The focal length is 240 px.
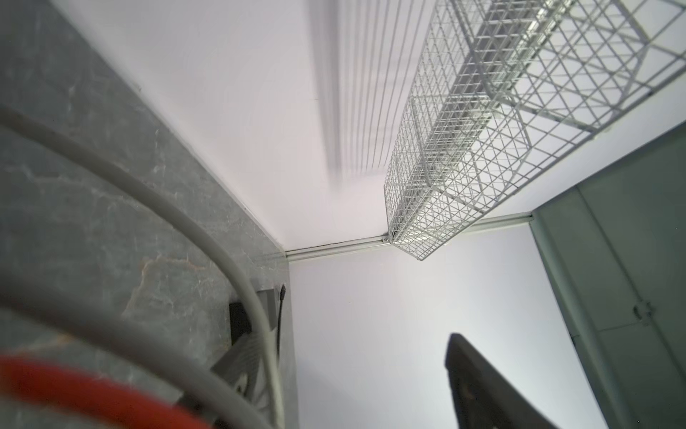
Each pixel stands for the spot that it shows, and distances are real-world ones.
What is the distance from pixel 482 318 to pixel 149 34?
1.031m

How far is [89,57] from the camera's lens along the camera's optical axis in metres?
0.175

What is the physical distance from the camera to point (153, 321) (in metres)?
0.200

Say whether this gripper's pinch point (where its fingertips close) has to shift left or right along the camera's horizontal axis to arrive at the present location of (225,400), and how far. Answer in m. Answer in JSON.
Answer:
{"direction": "left", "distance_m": 0.035}

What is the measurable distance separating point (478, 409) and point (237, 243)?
38.5 cm

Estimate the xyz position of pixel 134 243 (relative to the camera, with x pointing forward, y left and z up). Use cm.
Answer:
(19.1, 16.9, -2.4)

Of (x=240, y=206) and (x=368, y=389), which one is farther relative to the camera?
(x=368, y=389)

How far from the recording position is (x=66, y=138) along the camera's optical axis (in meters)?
0.147

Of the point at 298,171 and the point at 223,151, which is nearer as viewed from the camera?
the point at 223,151

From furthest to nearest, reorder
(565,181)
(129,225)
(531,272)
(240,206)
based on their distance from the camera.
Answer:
(531,272), (565,181), (240,206), (129,225)

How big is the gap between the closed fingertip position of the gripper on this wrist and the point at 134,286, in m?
0.187

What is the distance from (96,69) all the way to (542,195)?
1038 millimetres

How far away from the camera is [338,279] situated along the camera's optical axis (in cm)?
86.3

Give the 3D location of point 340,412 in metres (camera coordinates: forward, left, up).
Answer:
(0.725, 0.022, -0.565)

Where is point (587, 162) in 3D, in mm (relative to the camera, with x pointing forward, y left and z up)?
(609, -606, 115)

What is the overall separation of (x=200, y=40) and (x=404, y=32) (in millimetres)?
198

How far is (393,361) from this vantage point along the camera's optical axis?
78.9 centimetres

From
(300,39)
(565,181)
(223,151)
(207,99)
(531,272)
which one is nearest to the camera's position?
(300,39)

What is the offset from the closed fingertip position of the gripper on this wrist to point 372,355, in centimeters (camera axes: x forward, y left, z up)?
(69.6, -8.4, -38.9)

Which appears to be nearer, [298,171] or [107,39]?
[107,39]

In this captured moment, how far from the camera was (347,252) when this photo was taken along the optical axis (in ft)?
2.950

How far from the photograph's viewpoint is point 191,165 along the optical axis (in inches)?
11.39

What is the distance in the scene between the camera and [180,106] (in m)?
0.267

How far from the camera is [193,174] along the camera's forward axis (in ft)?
0.956

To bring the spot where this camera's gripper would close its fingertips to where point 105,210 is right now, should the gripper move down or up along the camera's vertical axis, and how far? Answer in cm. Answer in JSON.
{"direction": "up", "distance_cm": 5.2}

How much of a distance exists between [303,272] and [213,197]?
0.573 m

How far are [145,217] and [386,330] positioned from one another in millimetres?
778
